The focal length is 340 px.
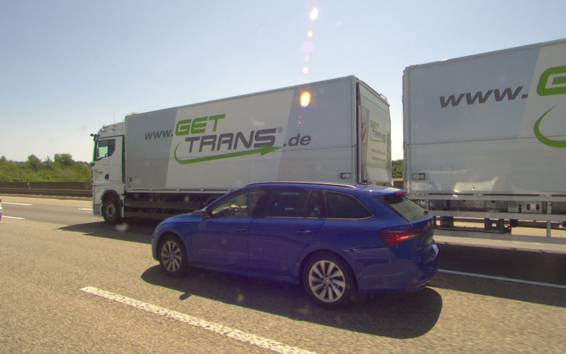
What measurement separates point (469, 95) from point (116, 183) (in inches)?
437

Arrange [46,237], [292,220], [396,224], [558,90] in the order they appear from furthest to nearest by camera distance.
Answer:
1. [46,237]
2. [558,90]
3. [292,220]
4. [396,224]

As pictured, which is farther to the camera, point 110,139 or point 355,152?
point 110,139

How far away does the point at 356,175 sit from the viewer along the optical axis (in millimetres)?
7125

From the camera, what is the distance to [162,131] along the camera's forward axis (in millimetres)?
10325

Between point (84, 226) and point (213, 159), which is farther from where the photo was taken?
point (84, 226)

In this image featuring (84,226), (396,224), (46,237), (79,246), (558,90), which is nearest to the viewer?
(396,224)

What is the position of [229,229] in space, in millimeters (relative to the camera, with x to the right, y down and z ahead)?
(-748, 700, 4695)

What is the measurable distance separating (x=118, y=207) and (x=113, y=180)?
3.23 feet

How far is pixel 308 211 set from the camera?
416 cm

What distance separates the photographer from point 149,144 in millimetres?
10811

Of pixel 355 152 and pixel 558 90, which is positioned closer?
pixel 558 90

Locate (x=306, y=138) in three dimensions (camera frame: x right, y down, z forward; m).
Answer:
(0.54, -0.87, 7.77)

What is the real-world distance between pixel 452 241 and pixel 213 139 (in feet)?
22.3

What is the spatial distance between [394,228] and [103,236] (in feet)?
28.0

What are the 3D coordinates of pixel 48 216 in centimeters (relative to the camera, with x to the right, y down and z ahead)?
(-1033, 167, 1498)

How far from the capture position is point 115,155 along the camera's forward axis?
11.9 meters

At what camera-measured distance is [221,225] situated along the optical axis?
15.7ft

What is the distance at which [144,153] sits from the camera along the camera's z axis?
1092 centimetres

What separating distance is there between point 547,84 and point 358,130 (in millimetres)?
3241

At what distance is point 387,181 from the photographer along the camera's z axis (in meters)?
8.35

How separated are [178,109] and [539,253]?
9688 mm

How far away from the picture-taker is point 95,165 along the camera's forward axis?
12.5m
